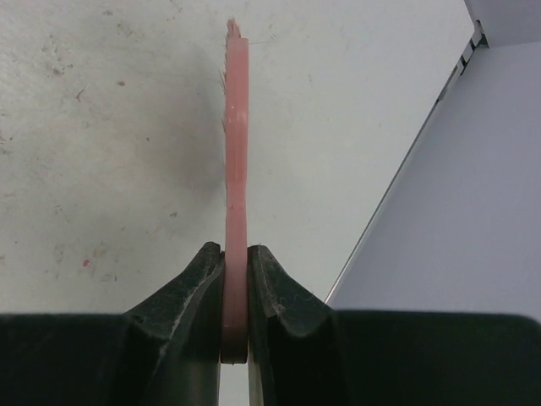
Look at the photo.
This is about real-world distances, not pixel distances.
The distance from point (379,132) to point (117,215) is 30.3 cm.
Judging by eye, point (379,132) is 43.1 cm from the camera.
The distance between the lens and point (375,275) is 46.9 cm.
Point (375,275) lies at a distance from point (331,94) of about 23.2 cm.
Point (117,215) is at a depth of 26.6 cm.
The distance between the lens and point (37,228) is 23.4 cm.
